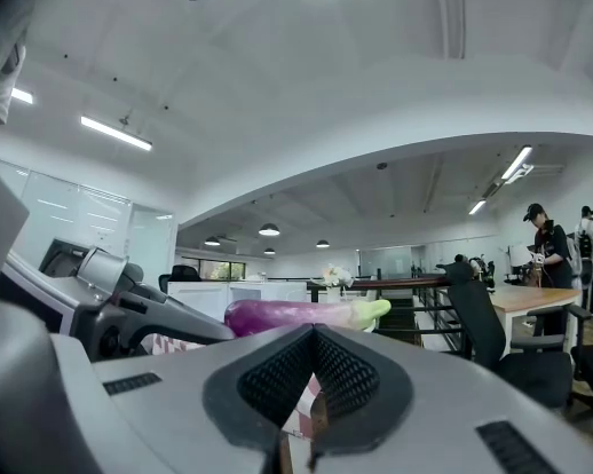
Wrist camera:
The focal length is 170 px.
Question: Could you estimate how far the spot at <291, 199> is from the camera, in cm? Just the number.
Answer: 459.4

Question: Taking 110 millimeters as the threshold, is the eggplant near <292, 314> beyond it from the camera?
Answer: Yes

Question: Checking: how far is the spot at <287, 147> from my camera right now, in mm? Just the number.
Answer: 2005

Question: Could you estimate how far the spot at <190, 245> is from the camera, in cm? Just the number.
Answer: 517.0

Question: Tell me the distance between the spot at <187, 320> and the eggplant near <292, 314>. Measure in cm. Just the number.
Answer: 9.8

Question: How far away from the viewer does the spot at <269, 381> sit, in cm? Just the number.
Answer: 6.5

